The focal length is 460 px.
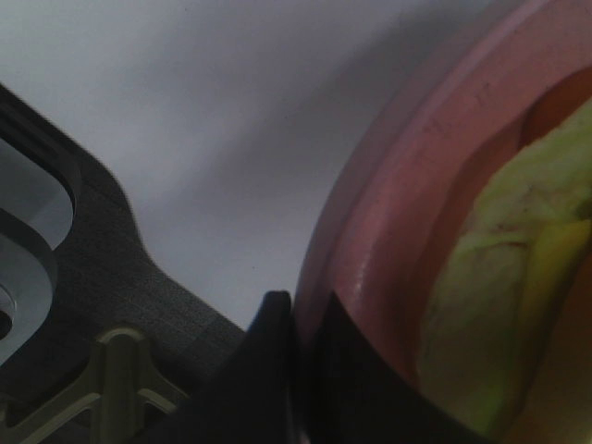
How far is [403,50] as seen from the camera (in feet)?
0.742

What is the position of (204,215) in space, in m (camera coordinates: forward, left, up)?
(0.225, 0.044, -0.006)

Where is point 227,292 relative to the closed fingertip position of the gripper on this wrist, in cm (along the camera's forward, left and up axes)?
(12.5, 3.7, -1.6)

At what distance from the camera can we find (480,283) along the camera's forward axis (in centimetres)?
12.0

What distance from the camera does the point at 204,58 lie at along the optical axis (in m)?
0.197

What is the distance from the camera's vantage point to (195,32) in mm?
192

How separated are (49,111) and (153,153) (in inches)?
1.69

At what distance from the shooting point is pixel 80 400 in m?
1.088

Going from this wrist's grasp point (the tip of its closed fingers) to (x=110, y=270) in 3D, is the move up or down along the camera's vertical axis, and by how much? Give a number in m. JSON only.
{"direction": "down", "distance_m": 0.122}

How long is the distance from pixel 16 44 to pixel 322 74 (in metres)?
0.125

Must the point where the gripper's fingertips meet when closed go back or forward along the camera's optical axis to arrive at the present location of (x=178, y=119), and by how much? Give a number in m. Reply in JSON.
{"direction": "forward", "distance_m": 0.084}

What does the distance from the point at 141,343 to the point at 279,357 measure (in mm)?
1193

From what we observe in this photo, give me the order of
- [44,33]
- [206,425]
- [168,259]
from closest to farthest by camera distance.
[206,425]
[44,33]
[168,259]

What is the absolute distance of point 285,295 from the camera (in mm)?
113

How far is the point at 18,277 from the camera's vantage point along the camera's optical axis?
407 mm

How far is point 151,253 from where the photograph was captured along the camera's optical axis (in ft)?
0.746

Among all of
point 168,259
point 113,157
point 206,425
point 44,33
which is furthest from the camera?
point 168,259

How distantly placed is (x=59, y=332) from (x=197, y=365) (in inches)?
13.83

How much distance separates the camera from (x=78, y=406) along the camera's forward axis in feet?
3.591

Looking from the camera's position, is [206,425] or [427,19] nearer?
[206,425]

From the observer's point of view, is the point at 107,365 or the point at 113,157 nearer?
the point at 113,157

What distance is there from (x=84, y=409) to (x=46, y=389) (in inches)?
4.39

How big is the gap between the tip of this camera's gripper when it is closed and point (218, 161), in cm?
11.5

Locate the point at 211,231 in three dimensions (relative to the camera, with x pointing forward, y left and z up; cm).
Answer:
(22.9, 4.2, -1.4)

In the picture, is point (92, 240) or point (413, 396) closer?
point (413, 396)

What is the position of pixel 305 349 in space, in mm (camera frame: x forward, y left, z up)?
(97, -2, -30)

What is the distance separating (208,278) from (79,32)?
0.126 m
